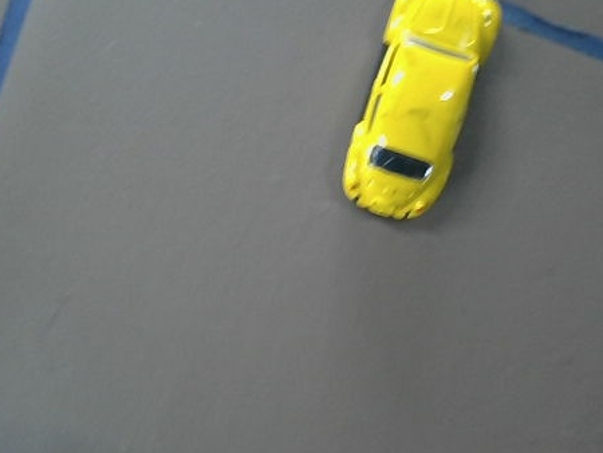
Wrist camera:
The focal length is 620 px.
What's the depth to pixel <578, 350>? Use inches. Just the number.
11.7

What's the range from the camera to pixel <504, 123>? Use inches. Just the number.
11.8

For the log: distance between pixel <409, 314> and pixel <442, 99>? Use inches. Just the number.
4.0

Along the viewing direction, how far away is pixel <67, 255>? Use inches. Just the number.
12.0

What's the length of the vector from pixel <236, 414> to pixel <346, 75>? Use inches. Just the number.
6.8

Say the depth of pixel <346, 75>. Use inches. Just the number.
11.9

